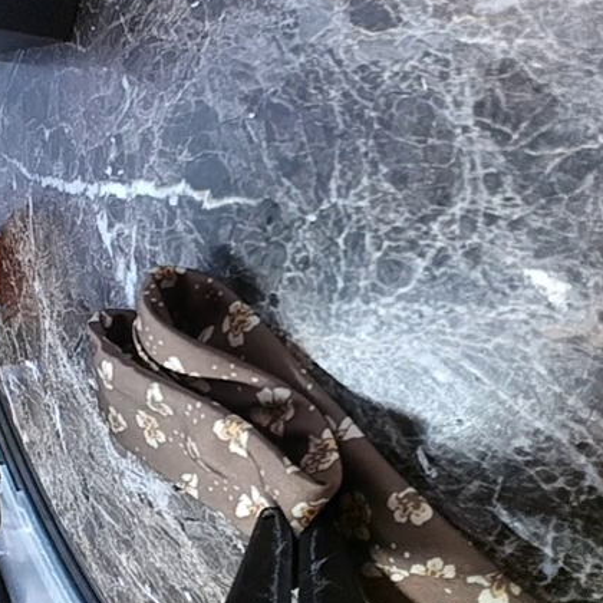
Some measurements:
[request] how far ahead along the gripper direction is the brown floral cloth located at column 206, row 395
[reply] 2 cm
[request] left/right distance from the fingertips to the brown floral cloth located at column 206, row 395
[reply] Left by 2 cm
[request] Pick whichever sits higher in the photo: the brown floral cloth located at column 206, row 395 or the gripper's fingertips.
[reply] The brown floral cloth located at column 206, row 395
